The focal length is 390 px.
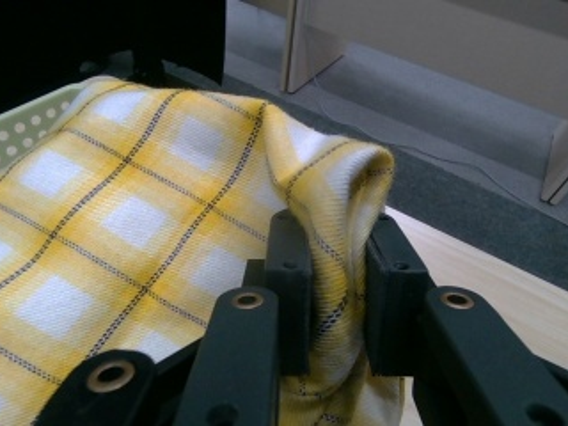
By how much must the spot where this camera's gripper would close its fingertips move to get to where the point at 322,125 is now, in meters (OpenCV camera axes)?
(0.157, -0.393, 1.586)

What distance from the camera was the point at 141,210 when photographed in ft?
0.295

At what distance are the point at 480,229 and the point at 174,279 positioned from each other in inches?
58.02

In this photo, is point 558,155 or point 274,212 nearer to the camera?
point 274,212

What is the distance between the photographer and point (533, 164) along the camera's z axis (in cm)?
167.3

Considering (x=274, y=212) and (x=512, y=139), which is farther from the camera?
(x=512, y=139)

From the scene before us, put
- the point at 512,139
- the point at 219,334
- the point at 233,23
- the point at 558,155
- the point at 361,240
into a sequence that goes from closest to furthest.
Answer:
1. the point at 219,334
2. the point at 361,240
3. the point at 558,155
4. the point at 512,139
5. the point at 233,23

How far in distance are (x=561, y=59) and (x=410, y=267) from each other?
60.07 inches

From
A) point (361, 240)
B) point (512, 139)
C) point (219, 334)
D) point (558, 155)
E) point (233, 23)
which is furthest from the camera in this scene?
point (233, 23)

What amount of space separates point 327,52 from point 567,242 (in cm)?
137.2

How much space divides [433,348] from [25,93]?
1.658m

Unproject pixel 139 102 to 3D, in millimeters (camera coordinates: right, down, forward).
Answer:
(-37, -29, 100)

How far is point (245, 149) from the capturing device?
9.8cm

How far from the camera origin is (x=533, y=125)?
1.892 meters

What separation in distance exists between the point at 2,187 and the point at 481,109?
2206mm

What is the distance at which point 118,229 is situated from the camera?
0.088 m

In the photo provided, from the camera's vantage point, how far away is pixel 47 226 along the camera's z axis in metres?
0.087

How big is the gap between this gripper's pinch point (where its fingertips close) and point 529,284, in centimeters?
34.2

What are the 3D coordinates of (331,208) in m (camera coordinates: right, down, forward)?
(0.010, -0.001, 0.080)

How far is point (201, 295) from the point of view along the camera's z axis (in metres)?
0.090

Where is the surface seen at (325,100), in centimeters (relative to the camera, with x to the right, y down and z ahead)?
(20.0, -53.9, 184.2)

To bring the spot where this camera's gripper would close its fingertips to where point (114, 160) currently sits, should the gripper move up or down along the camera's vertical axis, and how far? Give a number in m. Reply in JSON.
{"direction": "up", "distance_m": 0.019}

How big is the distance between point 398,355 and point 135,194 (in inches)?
2.66

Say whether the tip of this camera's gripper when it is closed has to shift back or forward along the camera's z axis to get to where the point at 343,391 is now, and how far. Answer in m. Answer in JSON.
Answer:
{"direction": "back", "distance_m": 0.026}

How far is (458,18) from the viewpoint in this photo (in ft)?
4.233

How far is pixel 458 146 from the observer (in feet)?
5.583

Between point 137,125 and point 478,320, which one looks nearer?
point 478,320
